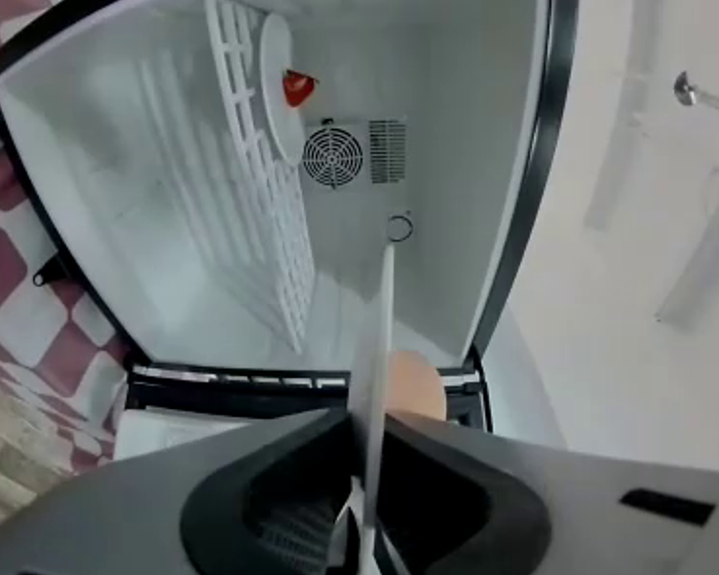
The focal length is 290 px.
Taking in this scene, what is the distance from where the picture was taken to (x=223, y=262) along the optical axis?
0.490 meters

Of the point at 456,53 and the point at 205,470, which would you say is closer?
the point at 205,470

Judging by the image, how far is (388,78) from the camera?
30.3cm

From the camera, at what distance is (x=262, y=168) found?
23.2 centimetres

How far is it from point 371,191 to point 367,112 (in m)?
0.112

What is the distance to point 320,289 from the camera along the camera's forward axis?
43.8 centimetres

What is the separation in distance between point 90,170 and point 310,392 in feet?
1.151

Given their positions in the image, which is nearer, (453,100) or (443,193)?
(453,100)

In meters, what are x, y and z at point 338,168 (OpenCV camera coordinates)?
(-0.029, -0.160, 0.375)

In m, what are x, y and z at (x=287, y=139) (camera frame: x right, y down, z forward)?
(-0.075, -0.155, 0.279)

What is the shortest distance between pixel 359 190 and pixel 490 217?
229 millimetres

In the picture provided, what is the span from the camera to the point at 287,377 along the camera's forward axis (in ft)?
1.118

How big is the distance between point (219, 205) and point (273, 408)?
314 millimetres

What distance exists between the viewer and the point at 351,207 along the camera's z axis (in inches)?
16.76

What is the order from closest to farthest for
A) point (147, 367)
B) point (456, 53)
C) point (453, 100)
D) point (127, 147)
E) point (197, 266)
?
point (456, 53) < point (453, 100) < point (127, 147) < point (147, 367) < point (197, 266)

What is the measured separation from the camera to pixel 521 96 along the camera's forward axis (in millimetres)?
148

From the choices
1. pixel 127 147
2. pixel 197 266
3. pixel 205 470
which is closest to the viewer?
pixel 205 470

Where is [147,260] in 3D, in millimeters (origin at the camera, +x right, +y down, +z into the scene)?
(-285, -34, 342)

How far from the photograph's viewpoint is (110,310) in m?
0.292

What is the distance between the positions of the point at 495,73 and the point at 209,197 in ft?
1.364

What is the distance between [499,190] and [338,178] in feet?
0.806

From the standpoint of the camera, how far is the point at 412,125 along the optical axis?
342mm

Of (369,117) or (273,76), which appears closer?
(273,76)
